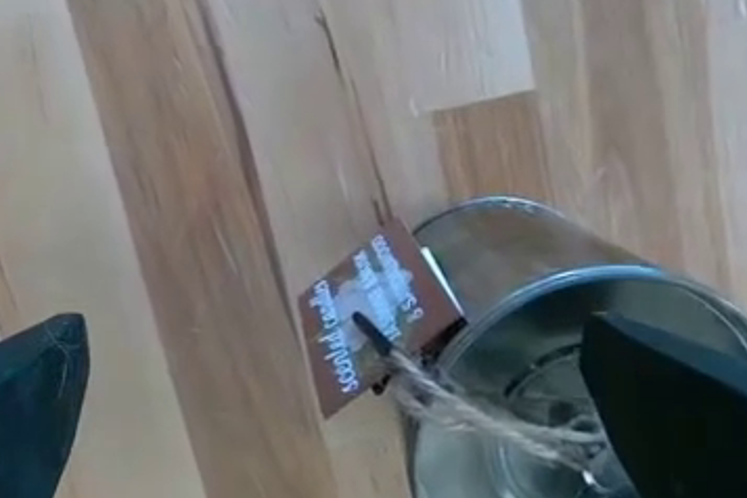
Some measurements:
- To swap the grey-silver cup near x=566, y=421 and the brown tag near x=375, y=317, which way should someone at the camera slide the brown tag near x=375, y=317, left or right?
- Right.
- If detections are sorted by top-left-origin y in descending order, which comes first, the brown tag near x=375, y=317 or the grey-silver cup near x=566, y=421?
- The grey-silver cup.
- Is it true that the grey-silver cup near x=566, y=421 is anywhere but the right half of the image?
- No.
